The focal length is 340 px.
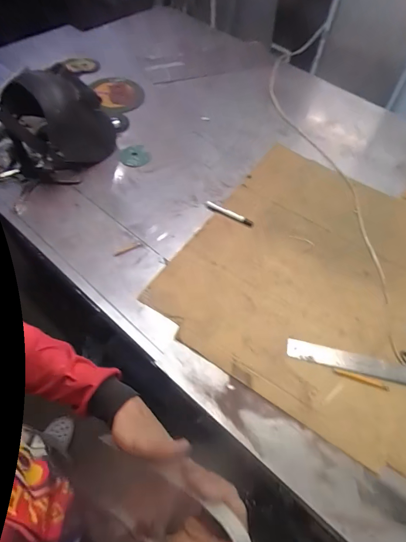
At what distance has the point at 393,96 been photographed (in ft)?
4.913

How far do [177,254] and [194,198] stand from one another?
21.5 centimetres

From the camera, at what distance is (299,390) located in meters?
0.687

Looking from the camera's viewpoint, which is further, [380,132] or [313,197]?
[380,132]

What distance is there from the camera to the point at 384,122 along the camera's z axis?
52.78 inches

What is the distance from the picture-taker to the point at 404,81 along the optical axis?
4.772ft

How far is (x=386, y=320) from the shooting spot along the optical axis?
2.537 ft

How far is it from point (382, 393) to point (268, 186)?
611 millimetres

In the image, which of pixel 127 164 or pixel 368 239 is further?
pixel 127 164

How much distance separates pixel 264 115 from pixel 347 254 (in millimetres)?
567

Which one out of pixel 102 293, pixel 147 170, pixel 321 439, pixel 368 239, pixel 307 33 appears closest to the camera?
pixel 321 439

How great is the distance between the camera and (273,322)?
2.506 feet

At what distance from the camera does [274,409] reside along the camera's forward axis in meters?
0.670

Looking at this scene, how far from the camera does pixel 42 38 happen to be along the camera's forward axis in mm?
1350

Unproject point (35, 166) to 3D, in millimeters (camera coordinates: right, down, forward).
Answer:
(-472, -297, 974)

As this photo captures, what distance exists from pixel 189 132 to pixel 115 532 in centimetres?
108.3

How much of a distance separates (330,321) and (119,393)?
52.5 cm

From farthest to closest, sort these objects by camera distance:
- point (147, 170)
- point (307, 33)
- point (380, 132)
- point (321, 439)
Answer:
1. point (307, 33)
2. point (380, 132)
3. point (147, 170)
4. point (321, 439)

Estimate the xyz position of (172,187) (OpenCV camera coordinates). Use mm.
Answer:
(-89, -245, 999)

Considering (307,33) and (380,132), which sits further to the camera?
(307,33)

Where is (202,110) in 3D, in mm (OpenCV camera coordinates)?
(-1, -554, 1171)

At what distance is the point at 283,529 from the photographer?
120.4 centimetres

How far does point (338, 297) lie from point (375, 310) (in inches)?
3.48
